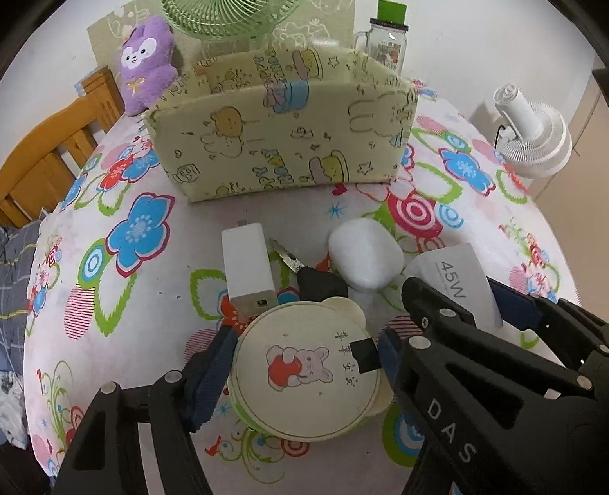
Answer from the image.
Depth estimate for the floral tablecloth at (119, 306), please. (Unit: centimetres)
15.2
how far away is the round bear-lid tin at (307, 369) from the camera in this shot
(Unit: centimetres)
10.2
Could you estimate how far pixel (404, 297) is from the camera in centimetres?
12.4
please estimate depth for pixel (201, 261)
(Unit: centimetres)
17.3
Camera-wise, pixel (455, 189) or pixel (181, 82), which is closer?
pixel (181, 82)
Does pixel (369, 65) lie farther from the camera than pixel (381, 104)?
Yep.
